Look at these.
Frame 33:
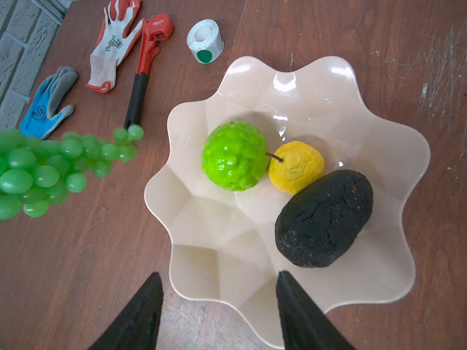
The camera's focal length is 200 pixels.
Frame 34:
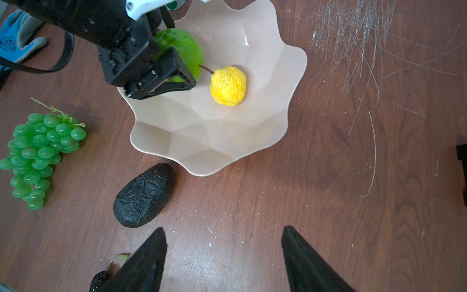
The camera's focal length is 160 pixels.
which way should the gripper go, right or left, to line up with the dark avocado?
left
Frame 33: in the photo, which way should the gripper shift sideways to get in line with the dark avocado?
right
